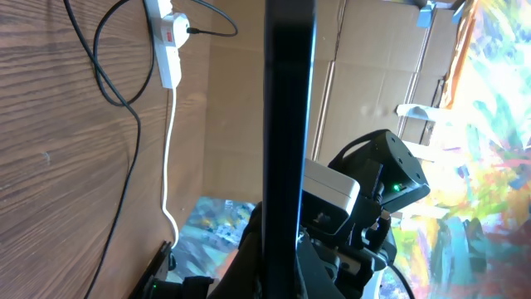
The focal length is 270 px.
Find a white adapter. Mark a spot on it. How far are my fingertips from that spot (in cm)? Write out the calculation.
Where the fingertips would meet: at (263, 245), depth ≈ 9.5 cm
White adapter: at (170, 23), depth ≈ 47.2 cm
Ahead = object depth - fingertip depth = 47.2 - 9.5 = 37.7 cm
Right of the fingertips ≈ -16.8 cm
Down from the fingertips ≈ -25.6 cm
Straight-line distance = √(ahead² + right² + down²) = √(37.7² + (-16.8)² + (-25.6)²) = 48.6 cm
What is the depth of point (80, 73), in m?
0.32
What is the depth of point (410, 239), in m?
1.18
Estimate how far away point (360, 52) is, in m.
0.93
